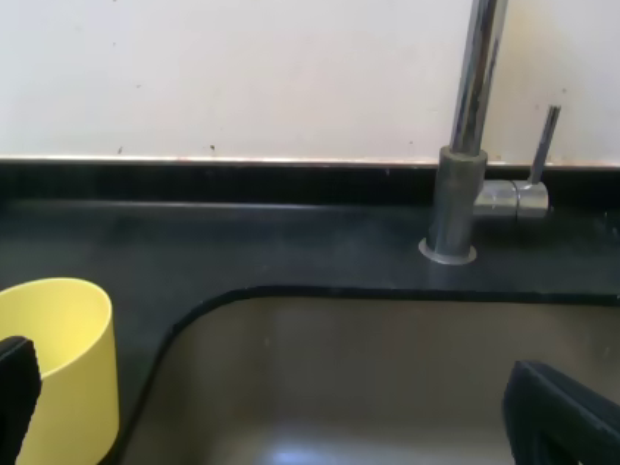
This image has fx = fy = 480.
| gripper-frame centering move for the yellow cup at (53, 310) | 12.6 cm to the left / 10.4 cm down. |
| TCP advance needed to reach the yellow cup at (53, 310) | 13.9 cm. |
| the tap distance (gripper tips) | 33.1 cm. |
